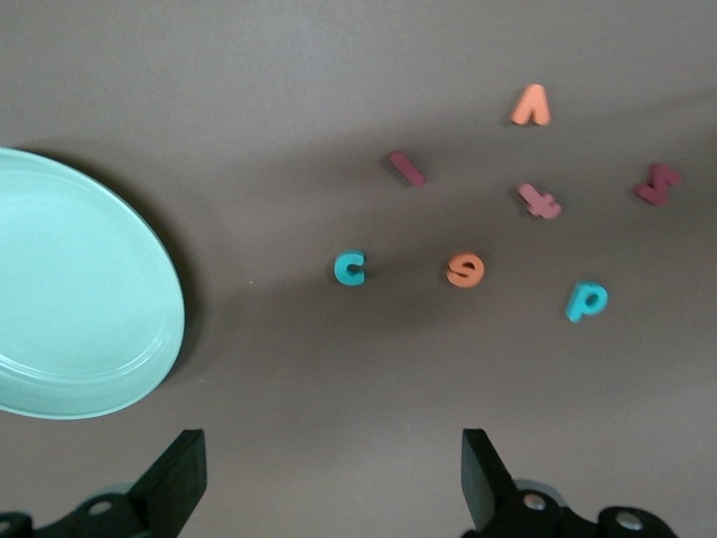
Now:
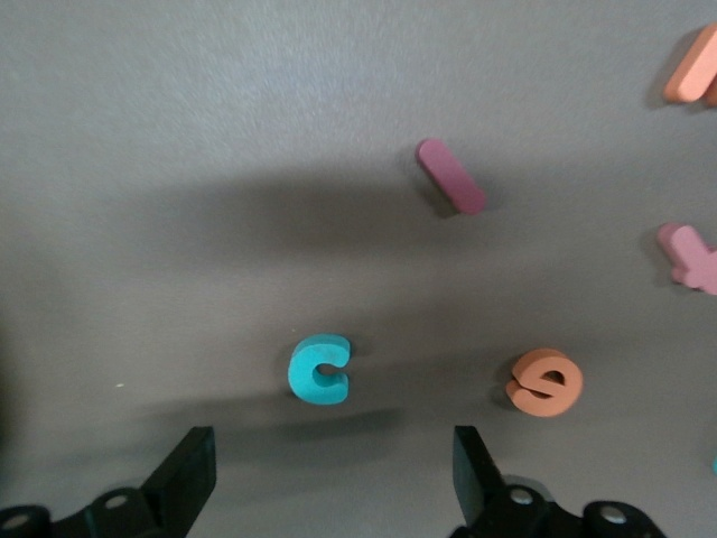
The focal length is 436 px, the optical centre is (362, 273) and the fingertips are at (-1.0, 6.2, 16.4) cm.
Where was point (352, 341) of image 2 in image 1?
[365, 253]
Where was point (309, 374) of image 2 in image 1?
[344, 270]
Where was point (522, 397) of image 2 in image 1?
[454, 277]
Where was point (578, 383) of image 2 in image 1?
[482, 268]
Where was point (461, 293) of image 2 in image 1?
[417, 225]
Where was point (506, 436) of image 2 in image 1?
[449, 300]
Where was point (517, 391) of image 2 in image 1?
[451, 274]
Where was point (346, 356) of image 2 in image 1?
[362, 260]
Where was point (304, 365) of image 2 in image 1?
[342, 265]
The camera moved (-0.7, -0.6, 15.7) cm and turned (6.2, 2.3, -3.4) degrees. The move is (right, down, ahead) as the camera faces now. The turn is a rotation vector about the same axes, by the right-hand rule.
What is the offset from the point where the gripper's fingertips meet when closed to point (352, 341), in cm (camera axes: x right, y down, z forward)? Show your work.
Match in image 1: (365, 253)
Lens distortion: small
Corrected for the turn = (365, 253) rotated by (-6.2, -2.3, 3.4) degrees = (347, 300)
Parallax in y = 300 - 341 = -41 px
Pixels from centre = 300 - 273 = 27 px
Depth = (focal length * move down - pixels from centre * move ahead) / parallax = (436 * (-0.6) - 27 * 15.7) / (-41) = (-261.6 - 423.9) / (-41) = -685.5 / (-41) = 16.7 cm
Right of the camera = (x - centre x) * depth / focal length = (352 - 362) * 16.7 / 436 = -0.4 cm
Down from the camera = (y - centre y) * depth / focal length = (341 - 273) * 16.7 / 436 = 2.6 cm
Offset = (right, down, depth) - fingertips = (-0.4, 2.6, 16.7) - (-1.0, 6.2, 16.4) = (0.6, -3.6, 0.3) cm
Would closing now pinch that exact spot? no
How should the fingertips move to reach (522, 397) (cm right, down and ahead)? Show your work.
Match in image 1: (454, 277)
Lens distortion: small
Corrected for the turn = (454, 277) rotated by (-6.2, -2.3, 3.4) degrees = (435, 329)
Parallax in x = 435 - 522 = -87 px
Pixels from centre = 435 - 362 = 73 px
Depth = (focal length * move right - pixels from centre * move ahead) / parallax = (436 * (-0.7) - 73 * 15.7) / (-87) = (-305.2 - 1146.1) / (-87) = -1451.3 / (-87) = 16.7 cm
Right of the camera = (x - centre x) * depth / focal length = (522 - 362) * 16.7 / 436 = 6.1 cm
Down from the camera = (y - centre y) * depth / focal length = (397 - 273) * 16.7 / 436 = 4.7 cm
Offset = (right, down, depth) - fingertips = (6.1, 4.7, 16.7) - (-1.0, 6.2, 16.4) = (7.1, -1.5, 0.3) cm
Would closing now pinch that exact spot? no
